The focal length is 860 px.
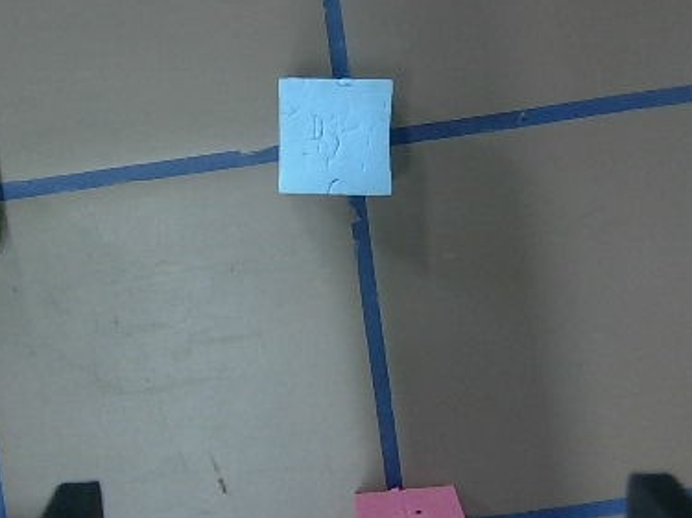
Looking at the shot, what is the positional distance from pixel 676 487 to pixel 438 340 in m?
0.369

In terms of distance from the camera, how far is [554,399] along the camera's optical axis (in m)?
0.520

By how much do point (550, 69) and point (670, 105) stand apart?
7.2 cm

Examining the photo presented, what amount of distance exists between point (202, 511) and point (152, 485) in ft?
0.110

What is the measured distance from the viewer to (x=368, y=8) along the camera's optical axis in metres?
0.483

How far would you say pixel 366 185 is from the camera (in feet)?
1.440

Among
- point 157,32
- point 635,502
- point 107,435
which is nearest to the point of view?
point 635,502

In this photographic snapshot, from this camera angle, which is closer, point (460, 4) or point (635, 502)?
point (635, 502)

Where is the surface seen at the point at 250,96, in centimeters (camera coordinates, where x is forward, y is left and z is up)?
(48.7, 5.5, 9.4)

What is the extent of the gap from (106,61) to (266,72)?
0.093m

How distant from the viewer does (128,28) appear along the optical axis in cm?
47.9

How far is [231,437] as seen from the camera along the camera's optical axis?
51.6 centimetres

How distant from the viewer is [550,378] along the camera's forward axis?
519 mm

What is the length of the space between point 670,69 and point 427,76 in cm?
13.9

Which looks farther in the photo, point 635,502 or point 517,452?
point 517,452

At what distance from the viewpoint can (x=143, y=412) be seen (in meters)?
0.512

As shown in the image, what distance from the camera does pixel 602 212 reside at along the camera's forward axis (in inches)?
19.89

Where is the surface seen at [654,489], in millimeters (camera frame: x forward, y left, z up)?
(143, -49, -36)

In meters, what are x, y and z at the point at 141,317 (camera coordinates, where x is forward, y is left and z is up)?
(0.504, 0.121, -0.035)

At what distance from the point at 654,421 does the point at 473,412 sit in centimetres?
10.6

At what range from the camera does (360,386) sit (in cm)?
51.5

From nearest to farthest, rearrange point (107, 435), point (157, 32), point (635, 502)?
point (635, 502) → point (157, 32) → point (107, 435)
